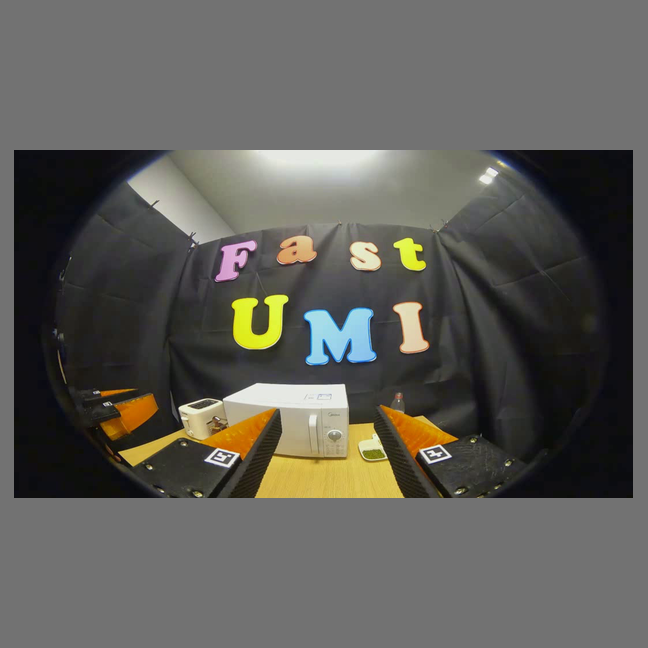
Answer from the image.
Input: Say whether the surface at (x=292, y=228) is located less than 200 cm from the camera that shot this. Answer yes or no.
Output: yes
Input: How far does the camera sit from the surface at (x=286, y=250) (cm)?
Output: 106.3 cm
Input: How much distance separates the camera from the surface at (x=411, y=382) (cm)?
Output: 81.6 cm
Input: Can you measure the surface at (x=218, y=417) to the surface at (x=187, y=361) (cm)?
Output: 51.3 cm
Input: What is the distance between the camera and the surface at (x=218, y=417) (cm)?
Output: 54.6 cm
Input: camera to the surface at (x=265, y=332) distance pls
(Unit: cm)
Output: 93.3 cm
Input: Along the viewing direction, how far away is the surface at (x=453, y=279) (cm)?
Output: 89.7 cm
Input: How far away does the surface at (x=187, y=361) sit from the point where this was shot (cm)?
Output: 84.3 cm
